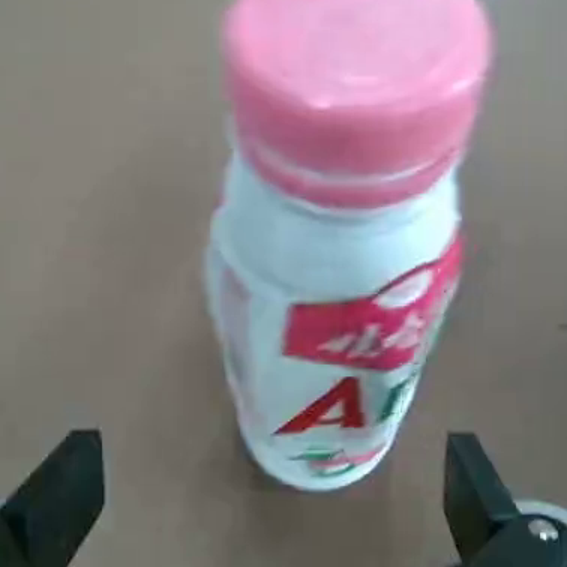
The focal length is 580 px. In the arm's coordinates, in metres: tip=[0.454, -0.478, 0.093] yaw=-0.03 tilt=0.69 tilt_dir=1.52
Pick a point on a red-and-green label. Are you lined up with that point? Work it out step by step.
Red-and-green label: at (344, 336)
Spot straight below the gripper: (288, 502)
Gap right in the image ≈ 0.016 m
Gap up in the image ≈ 0.007 m
Image right, in the arm's axes = (cos(yaw), sin(yaw)) = (cos(-0.03), sin(-0.03)) = (1.000, -0.030)
Image up, in the arm's axes = (-sin(yaw), cos(yaw)) = (0.030, 1.000)
Move = gap right × image right + gap up × image up = 0.016 × (1.000, -0.030) + 0.007 × (0.030, 1.000) = (0.016, 0.007) m
New position = tip + move = (0.454, -0.478) + (0.016, 0.007) = (0.470, -0.471) m
Length of the move = √(0.016² + 0.007²) = 0.017 m
Lined up (within 0.02 m)? 0.017 < 0.02, so yes
